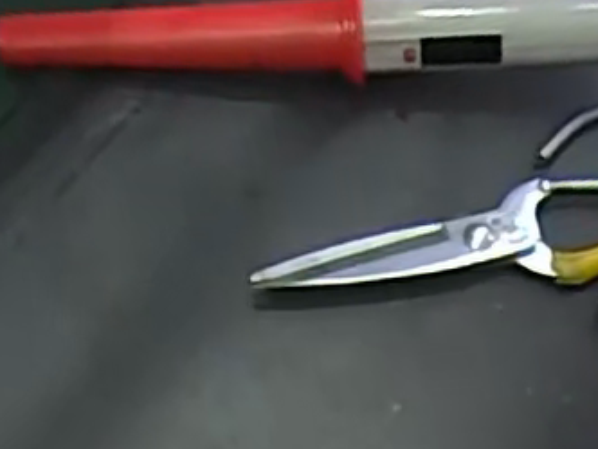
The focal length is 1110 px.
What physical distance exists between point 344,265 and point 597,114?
130 millimetres

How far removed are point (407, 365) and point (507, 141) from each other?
0.112 metres

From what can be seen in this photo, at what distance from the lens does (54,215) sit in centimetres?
42.5

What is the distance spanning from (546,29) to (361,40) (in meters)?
0.075

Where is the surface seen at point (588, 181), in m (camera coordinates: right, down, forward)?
(0.111, -0.017, 0.424)

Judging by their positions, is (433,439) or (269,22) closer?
(433,439)

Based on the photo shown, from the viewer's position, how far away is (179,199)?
43.4cm

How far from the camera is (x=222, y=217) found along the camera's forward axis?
426 mm

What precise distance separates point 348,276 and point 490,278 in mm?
52

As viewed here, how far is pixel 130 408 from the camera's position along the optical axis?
14.81 inches

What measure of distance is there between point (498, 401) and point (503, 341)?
0.92 inches

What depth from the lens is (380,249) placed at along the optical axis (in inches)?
15.97

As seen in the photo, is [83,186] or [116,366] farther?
[83,186]

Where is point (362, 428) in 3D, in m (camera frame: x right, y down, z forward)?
(0.021, 0.068, 0.375)

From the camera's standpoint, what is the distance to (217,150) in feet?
1.470

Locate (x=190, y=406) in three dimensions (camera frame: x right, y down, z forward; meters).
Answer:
(-0.036, 0.060, 0.374)

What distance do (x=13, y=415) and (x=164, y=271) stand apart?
0.235 ft

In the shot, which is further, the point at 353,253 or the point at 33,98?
the point at 33,98

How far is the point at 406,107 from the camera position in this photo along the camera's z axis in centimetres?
45.0

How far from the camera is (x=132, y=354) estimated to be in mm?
386

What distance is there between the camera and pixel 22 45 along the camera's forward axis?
0.454 m
